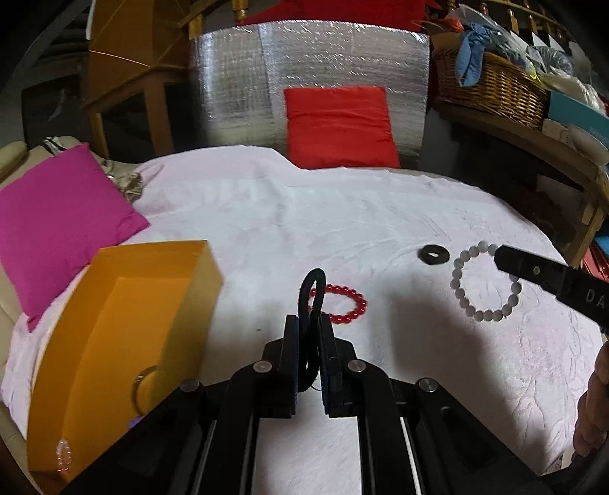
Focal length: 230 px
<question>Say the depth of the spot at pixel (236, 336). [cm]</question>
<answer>Around 23 cm.</answer>
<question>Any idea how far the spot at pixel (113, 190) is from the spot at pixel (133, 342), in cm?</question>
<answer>Around 42 cm.</answer>
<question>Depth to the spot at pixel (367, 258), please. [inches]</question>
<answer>Around 12 in.</answer>
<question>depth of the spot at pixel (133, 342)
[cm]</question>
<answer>Around 21 cm.</answer>
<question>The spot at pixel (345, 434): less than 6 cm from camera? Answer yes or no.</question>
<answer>No.</answer>
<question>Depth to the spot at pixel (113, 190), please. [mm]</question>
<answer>Around 408 mm.</answer>
